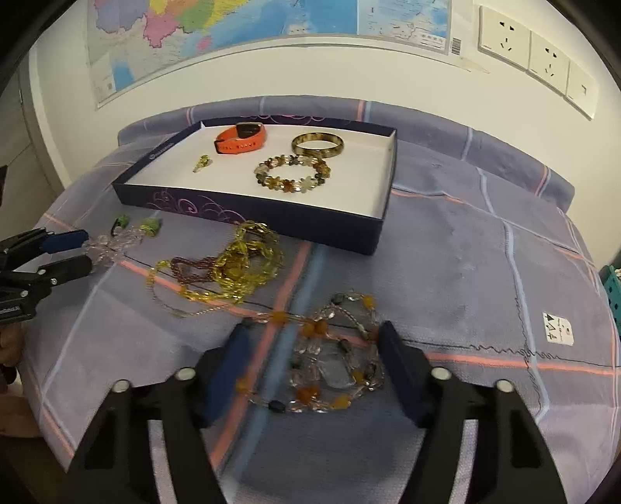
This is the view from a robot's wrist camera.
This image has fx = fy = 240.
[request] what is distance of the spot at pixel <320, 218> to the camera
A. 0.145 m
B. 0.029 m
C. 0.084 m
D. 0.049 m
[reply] A.
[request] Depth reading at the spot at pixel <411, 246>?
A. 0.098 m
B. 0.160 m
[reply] B.
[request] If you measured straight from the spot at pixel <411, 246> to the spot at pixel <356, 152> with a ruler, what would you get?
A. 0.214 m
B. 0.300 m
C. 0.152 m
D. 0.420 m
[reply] C.
